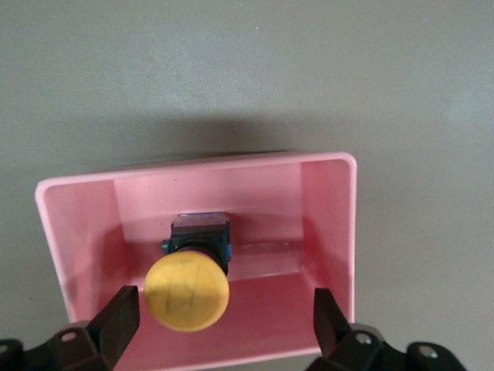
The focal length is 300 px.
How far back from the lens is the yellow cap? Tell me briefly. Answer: It's about 5.2 in away.
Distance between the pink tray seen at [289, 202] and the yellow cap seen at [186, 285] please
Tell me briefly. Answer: ~4.2 in
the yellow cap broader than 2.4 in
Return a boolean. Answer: False
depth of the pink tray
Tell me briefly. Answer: About 8.5 in from the camera.
